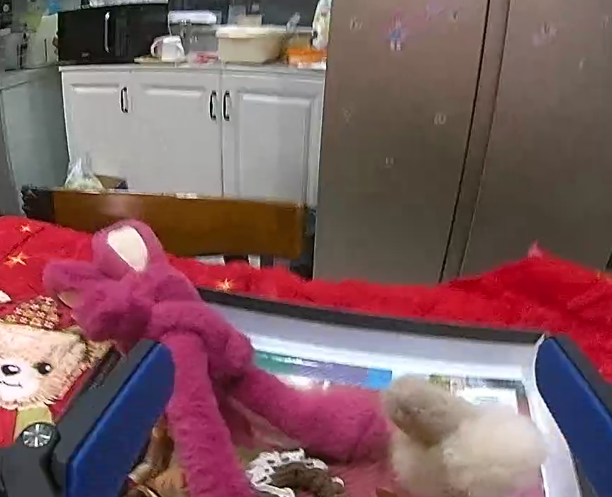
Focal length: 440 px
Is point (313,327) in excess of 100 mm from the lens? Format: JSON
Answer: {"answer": true}
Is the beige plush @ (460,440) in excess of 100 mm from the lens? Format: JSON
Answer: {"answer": true}
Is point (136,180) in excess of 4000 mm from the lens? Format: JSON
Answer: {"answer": false}
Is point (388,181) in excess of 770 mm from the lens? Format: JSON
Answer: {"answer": true}
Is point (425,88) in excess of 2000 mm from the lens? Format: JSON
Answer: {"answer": false}
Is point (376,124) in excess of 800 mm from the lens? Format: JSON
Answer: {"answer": true}
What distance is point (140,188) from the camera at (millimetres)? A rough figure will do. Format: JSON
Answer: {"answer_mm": 1879}
